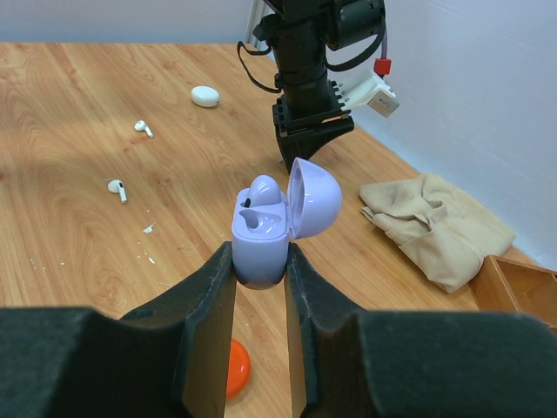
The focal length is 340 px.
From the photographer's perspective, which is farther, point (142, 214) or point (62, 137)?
point (62, 137)

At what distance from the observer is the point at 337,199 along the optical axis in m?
0.12

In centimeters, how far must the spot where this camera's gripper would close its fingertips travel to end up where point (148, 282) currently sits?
21.5

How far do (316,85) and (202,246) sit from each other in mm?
229

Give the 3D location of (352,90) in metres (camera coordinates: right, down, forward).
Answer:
(0.098, -0.150, 0.434)

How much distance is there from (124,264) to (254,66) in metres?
0.59

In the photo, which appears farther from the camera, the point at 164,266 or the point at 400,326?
the point at 164,266

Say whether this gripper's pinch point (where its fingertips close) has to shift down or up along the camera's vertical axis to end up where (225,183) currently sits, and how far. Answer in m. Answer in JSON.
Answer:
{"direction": "up", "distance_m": 0.051}

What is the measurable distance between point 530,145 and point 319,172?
1.765 ft

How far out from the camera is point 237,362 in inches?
10.67

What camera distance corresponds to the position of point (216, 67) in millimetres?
714

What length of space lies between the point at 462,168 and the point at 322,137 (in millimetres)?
306

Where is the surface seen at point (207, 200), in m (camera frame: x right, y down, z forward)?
(-0.085, -0.008, 0.423)

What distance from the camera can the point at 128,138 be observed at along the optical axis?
47.1 cm

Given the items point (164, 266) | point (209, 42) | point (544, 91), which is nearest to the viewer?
point (164, 266)

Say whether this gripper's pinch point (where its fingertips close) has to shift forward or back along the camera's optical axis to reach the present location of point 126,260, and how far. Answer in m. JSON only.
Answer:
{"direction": "forward", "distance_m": 0.185}

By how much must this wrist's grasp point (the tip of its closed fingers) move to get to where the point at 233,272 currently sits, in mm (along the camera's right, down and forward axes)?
(-9, 4, -24)

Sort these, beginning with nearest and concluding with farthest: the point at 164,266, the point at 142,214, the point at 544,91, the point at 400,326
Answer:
1. the point at 400,326
2. the point at 164,266
3. the point at 142,214
4. the point at 544,91

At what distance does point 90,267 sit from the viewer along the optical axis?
1.044ft

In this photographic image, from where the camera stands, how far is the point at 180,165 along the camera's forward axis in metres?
0.46

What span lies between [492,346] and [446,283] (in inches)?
16.32

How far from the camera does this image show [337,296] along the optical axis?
0.292 ft

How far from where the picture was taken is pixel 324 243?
1.392 feet

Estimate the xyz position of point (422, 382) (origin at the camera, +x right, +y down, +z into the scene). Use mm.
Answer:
(13, 16, 30)

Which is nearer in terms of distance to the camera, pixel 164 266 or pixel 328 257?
pixel 164 266

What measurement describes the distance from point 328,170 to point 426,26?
0.30 meters

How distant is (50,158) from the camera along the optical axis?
0.40 meters
